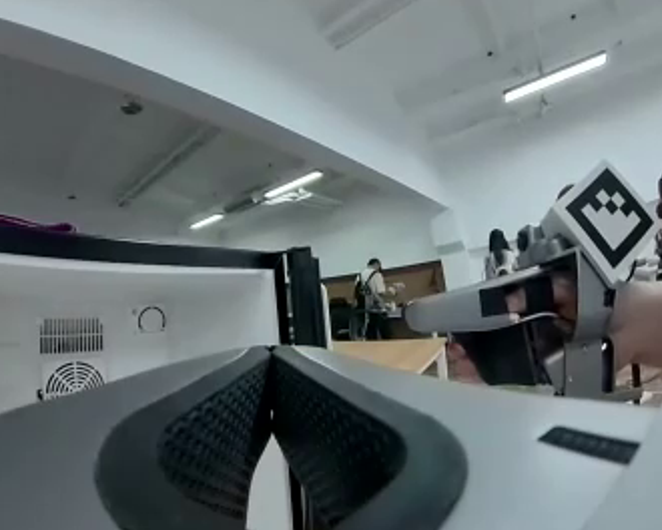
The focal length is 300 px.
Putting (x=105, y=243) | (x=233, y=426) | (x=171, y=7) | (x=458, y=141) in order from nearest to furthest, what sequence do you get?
(x=233, y=426)
(x=105, y=243)
(x=171, y=7)
(x=458, y=141)

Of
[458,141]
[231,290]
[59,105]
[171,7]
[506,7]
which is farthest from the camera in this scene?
[458,141]

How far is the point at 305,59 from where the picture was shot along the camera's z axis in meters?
2.05

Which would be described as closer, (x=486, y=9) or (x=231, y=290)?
(x=231, y=290)

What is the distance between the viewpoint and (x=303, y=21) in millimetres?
2122

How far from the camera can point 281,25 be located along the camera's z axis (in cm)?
186.1

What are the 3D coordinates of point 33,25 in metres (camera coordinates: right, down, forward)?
(-1.099, -0.865, 0.557)

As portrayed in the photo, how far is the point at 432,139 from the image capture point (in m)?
4.45

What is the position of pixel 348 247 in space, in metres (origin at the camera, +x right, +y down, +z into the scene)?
(0.305, -0.295, 5.437)

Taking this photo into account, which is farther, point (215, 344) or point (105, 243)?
point (215, 344)

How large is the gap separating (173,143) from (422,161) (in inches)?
125.01

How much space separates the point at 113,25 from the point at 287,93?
118.9 centimetres

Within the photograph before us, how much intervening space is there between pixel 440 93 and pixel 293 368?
4227 millimetres

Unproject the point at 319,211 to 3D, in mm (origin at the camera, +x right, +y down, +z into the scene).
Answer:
(-198, -1003, 5723)

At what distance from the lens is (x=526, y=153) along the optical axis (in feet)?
12.95

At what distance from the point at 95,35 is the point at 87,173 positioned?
294.7 cm

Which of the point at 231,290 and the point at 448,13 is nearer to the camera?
the point at 231,290

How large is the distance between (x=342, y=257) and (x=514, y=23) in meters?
4.25

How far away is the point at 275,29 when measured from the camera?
1799mm

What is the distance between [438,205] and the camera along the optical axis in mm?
4286

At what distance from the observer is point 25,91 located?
1.43 metres

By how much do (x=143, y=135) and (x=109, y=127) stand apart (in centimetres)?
37.4

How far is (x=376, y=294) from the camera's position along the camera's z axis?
4712 millimetres
